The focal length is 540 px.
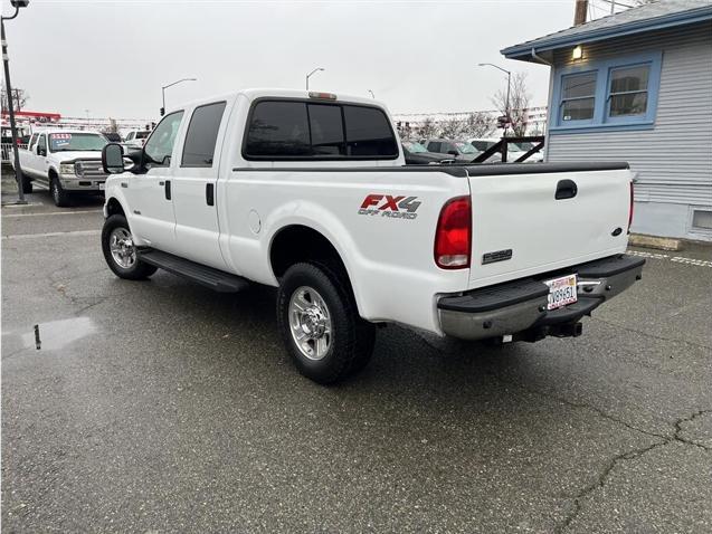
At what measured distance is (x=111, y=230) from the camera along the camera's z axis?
6.57m

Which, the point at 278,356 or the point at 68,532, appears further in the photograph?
the point at 278,356

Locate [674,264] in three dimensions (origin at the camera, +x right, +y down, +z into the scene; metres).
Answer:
(4.59, -0.04, 7.77)

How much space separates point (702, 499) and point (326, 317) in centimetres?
226

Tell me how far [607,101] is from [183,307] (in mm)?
9219

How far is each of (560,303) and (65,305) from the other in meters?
4.94

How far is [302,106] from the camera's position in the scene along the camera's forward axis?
4590 mm

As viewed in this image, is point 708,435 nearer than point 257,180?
Yes

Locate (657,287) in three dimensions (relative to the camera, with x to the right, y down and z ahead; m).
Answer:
(3.60, 0.25, 6.42)

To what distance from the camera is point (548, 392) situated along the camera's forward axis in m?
3.67

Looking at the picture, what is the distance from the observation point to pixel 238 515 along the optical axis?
246 cm

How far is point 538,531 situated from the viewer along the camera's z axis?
7.73 feet

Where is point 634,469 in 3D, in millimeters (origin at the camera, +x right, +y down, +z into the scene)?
(1443, 1052, 2794)

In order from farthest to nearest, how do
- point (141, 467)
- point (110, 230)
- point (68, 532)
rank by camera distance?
point (110, 230)
point (141, 467)
point (68, 532)

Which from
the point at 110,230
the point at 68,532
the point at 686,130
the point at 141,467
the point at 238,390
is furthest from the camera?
the point at 686,130

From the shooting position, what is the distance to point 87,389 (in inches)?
146

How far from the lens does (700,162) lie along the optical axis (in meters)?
9.49

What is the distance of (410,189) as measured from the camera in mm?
2843

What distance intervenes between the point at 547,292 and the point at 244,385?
2.11 m

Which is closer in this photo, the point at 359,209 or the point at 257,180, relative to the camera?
the point at 359,209

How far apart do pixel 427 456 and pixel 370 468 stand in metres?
0.33

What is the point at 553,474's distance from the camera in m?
2.76

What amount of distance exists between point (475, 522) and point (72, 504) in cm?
187
